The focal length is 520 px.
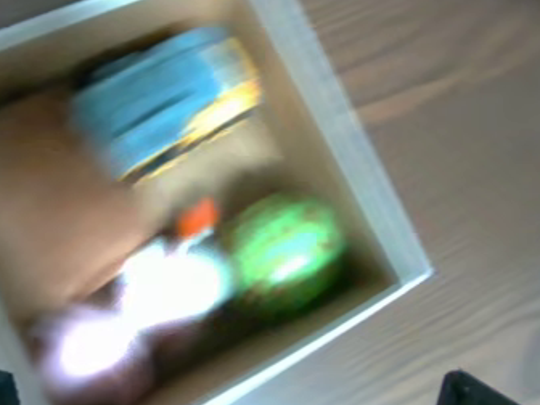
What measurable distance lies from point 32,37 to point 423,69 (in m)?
0.286

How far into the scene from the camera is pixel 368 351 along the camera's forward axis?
35.8cm

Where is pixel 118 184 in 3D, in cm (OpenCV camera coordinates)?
(-7.6, -0.9, 25.6)

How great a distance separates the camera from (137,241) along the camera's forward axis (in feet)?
0.881

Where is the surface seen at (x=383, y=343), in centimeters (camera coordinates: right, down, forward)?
(7.6, 9.6, 36.2)

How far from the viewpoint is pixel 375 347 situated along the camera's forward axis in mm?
360

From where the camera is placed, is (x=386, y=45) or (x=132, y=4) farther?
(x=386, y=45)

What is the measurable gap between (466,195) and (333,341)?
150 mm

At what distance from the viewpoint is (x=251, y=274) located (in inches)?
10.87

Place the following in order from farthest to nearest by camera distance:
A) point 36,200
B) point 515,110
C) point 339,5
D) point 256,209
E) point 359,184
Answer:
point 515,110
point 339,5
point 256,209
point 359,184
point 36,200

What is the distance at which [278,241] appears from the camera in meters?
0.273

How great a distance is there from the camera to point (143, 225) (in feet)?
0.891

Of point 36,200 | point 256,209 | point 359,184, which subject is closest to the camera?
point 36,200

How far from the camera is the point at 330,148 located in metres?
0.264

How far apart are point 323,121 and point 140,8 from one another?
0.106 m

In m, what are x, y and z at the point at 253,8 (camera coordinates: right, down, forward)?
(-0.009, -0.097, 0.265)

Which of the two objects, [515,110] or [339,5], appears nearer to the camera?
[339,5]

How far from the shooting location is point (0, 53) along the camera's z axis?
0.221 meters

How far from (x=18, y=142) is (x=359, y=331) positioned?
0.246 m

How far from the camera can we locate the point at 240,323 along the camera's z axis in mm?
295

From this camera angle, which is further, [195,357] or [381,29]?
[381,29]

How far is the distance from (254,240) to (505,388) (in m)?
0.236

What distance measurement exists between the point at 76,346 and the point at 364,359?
0.196m
